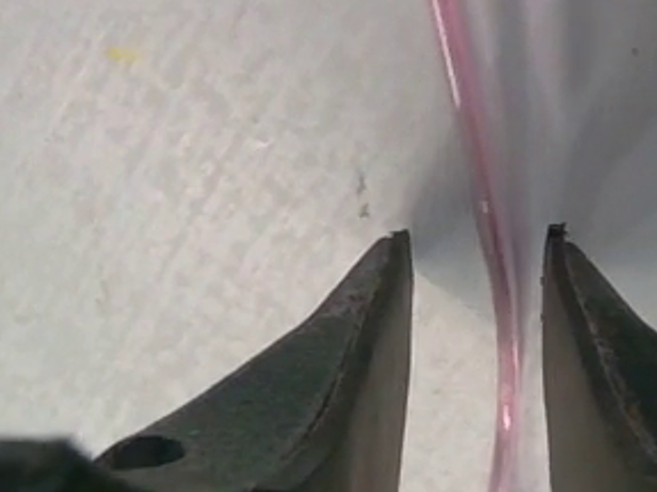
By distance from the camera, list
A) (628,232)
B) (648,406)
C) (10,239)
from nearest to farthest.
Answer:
(648,406)
(628,232)
(10,239)

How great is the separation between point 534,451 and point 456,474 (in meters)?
0.014

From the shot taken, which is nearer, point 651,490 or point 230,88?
point 651,490

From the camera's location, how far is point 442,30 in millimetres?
142

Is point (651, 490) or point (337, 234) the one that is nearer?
point (651, 490)

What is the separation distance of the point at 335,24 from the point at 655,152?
2.02 inches

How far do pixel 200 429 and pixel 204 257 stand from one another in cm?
8.5

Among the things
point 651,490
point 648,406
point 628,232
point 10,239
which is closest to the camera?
point 651,490

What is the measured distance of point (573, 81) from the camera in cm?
14.0

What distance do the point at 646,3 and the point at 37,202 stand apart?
10.3cm

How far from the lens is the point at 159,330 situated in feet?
0.575

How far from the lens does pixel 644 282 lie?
0.150 metres

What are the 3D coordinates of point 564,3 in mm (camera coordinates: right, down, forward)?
(34, -35, 136)

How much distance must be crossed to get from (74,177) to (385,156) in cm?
5.2

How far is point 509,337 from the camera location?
0.160 metres

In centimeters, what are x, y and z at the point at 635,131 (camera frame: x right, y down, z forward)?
(4.5, -1.7, 14.1)

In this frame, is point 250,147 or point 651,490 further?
point 250,147

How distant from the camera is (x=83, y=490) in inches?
1.57

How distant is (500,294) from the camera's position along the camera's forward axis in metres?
0.157

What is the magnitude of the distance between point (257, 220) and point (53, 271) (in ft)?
0.123

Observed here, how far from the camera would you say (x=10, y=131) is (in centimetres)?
16.7

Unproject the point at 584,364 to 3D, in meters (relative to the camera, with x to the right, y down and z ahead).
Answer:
(0.025, 0.012, 0.096)

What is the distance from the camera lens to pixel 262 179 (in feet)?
0.522
